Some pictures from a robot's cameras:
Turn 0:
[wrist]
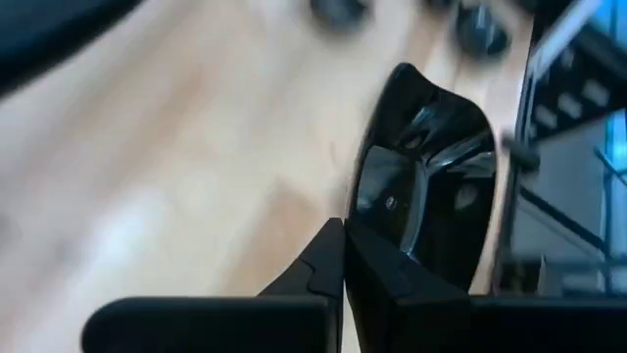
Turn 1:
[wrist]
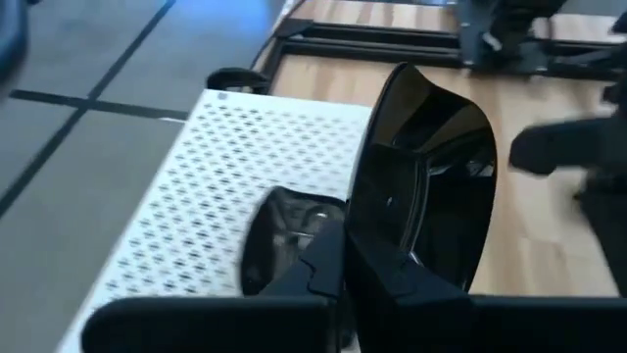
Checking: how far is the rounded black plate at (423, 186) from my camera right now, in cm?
about 13.5 cm
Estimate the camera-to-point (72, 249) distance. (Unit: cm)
about 129.3 cm
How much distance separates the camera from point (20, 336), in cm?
about 111.9 cm
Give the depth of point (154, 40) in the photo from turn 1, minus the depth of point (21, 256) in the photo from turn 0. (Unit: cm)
187.4 cm
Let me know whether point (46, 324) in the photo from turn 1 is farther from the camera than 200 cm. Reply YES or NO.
NO
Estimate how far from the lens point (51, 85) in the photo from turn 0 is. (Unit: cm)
about 23.3 cm
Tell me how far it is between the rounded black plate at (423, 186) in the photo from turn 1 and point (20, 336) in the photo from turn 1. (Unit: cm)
about 157.3 cm
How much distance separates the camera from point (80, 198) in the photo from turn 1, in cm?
about 142.5 cm
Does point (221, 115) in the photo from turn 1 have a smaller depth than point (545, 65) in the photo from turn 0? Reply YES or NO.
YES
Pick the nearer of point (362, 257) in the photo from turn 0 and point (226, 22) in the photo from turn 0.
point (362, 257) in the photo from turn 0
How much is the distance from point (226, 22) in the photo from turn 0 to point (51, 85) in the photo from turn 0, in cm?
about 15.3 cm
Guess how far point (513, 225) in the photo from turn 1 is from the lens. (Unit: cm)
about 37.2 cm
